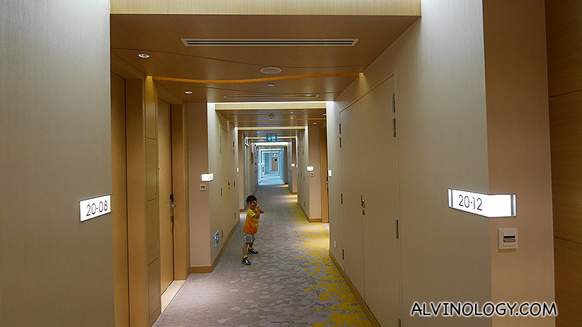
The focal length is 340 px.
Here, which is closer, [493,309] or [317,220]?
[493,309]

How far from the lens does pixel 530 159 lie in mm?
1607

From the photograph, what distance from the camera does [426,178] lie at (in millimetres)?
2301

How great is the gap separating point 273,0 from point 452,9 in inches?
42.7

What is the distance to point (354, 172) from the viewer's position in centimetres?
431

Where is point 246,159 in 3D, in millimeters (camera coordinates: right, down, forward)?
(-2002, -159, 15289)

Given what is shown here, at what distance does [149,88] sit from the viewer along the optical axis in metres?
3.93

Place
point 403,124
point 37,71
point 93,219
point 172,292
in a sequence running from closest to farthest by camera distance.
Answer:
1. point 37,71
2. point 93,219
3. point 403,124
4. point 172,292

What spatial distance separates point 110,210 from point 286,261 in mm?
4542

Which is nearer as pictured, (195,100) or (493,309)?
(493,309)

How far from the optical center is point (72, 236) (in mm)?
1655

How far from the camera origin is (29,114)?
4.57 feet

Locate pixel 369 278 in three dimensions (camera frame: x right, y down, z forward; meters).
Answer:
(0.88, 1.28, 3.76)

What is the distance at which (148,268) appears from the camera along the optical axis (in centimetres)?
381

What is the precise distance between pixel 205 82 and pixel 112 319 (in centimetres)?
284

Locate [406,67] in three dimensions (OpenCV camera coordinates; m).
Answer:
(0.89, -0.73, 2.60)

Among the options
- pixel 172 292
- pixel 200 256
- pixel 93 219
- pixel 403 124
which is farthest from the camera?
pixel 200 256

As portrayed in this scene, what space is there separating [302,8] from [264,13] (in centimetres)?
26

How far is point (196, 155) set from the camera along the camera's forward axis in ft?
18.4

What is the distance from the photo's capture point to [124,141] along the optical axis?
3.61 metres

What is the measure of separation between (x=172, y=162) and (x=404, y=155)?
379 cm

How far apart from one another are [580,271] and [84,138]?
97.0 inches

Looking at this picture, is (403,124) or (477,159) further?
(403,124)
